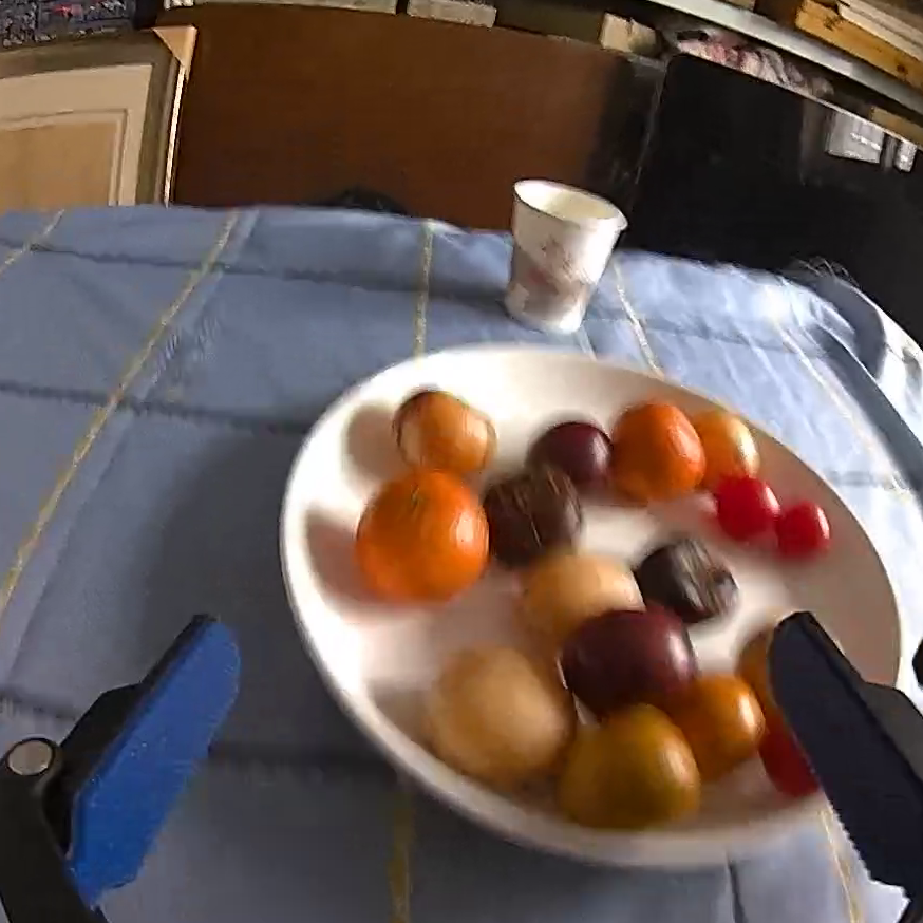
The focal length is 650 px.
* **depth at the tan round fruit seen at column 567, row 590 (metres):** 0.21
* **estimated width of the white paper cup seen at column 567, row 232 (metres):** 0.06
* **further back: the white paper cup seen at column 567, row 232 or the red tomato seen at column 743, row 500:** white paper cup
